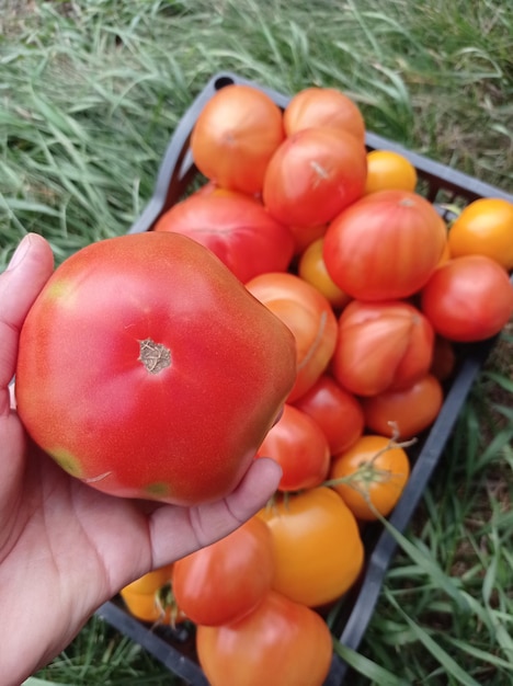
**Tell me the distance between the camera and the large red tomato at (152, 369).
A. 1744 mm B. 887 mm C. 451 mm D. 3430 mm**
C. 451 mm

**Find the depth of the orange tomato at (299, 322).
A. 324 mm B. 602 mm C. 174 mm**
B. 602 mm

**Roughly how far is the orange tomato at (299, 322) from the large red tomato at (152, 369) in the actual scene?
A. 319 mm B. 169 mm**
B. 169 mm

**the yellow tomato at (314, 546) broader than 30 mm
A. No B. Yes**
B. Yes

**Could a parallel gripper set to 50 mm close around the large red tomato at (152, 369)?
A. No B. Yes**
A. No

